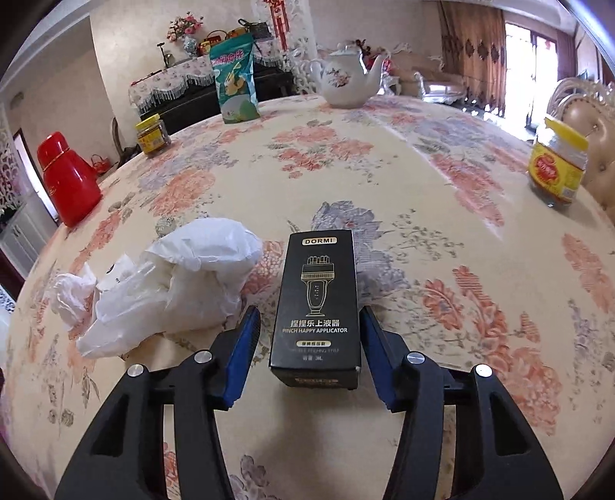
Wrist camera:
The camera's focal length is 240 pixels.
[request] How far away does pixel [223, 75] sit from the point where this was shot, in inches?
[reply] about 17.4 inches
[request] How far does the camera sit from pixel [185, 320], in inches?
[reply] about 5.0 inches
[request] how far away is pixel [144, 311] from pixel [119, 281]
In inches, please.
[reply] about 1.9 inches
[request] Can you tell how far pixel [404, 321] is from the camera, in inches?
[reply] about 5.3 inches
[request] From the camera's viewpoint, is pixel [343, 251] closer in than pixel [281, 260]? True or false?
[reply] true
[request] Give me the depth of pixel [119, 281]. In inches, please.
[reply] about 5.0 inches
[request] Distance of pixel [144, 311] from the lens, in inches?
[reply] about 4.2 inches
